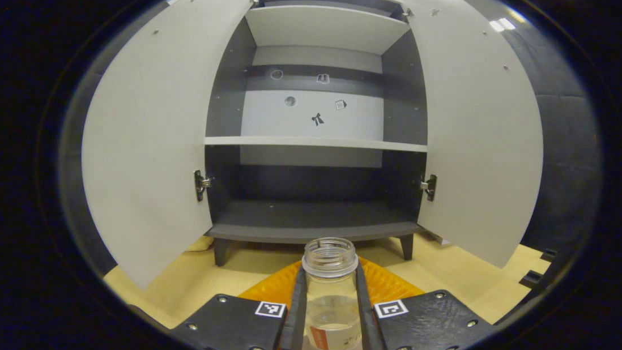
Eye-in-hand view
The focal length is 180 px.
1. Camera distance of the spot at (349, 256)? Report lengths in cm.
11.6 cm, roughly.
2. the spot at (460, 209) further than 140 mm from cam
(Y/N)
Y
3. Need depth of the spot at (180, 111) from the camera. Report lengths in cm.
It's 22.4 cm away.
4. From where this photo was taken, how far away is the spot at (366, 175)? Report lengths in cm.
I'd say 62.4 cm.
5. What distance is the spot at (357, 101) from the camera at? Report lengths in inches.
It's roughly 23.5 in from the lens.
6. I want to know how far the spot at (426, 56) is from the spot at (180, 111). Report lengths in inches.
Around 21.7 in.
